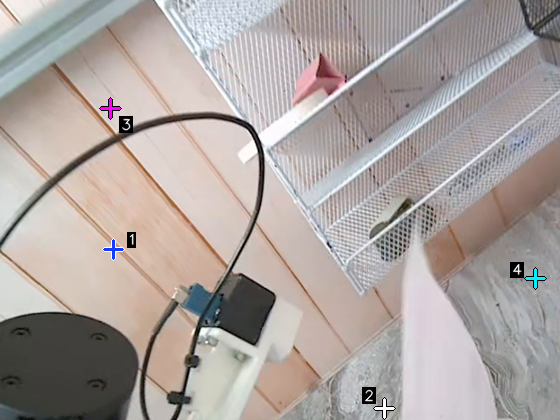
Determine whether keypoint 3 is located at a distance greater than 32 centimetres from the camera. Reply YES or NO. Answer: YES
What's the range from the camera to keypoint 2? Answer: 60.0 centimetres, roughly.
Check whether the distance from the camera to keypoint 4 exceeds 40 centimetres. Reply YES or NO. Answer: YES
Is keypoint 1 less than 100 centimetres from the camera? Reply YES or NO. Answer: YES
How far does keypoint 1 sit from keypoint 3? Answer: I get 12.6 centimetres.
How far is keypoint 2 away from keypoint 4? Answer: Around 21.7 centimetres.
